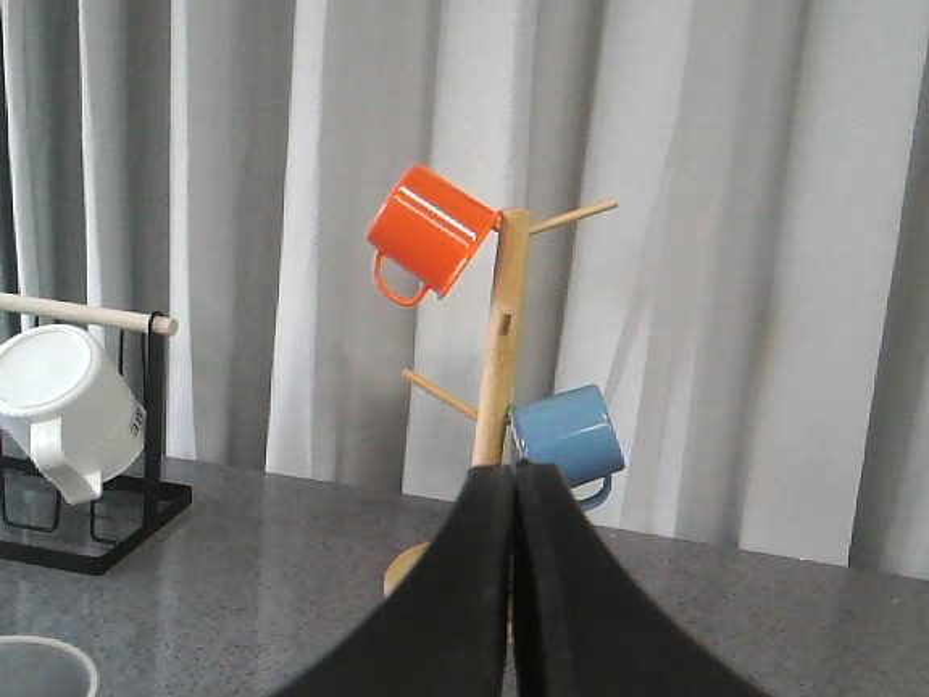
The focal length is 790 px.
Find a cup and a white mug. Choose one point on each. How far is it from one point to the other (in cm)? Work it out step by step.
Cup: pixel (431, 226), depth ~ 52.6 cm
White mug: pixel (70, 409), depth ~ 53.2 cm
Offset across the image ~ 26.8 cm
Depth offset = 53.2 - 52.6 = 0.6 cm
Straight-line distance = sqrt(offset across the image**2 + depth offset**2) = sqrt(26.8**2 + 0.6**2) = 26.8 cm
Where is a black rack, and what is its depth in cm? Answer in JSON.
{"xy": [70, 542], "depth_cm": 60.2}
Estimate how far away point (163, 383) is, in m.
0.63
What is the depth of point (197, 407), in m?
0.78
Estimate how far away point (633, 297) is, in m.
0.68
